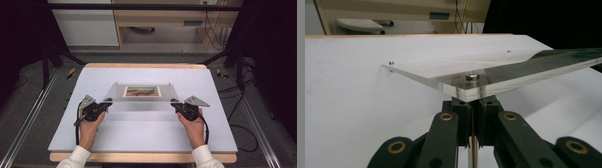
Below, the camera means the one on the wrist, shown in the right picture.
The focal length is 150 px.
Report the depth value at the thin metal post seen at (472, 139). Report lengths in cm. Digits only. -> 8.6
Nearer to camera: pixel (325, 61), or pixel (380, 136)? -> pixel (380, 136)
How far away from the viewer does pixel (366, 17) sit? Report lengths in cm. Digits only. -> 114.6
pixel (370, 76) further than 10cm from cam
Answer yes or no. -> Yes.
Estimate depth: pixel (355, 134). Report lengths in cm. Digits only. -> 16.3
